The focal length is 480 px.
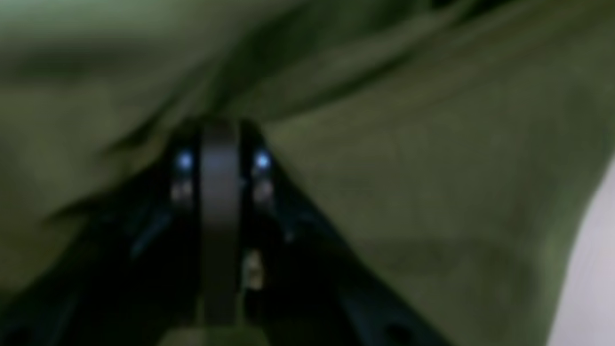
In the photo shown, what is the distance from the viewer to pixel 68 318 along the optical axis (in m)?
0.06

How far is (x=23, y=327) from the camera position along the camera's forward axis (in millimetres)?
58

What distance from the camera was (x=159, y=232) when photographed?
8.4 centimetres

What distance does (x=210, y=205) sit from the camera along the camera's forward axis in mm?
94

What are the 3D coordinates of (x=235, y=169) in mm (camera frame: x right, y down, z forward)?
(-15, -1, 97)

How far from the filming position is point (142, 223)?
83 mm

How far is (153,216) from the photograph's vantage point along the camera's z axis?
0.09 m

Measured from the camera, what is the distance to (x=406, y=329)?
2.67 inches

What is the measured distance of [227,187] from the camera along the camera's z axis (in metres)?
0.10

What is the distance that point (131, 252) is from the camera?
76mm
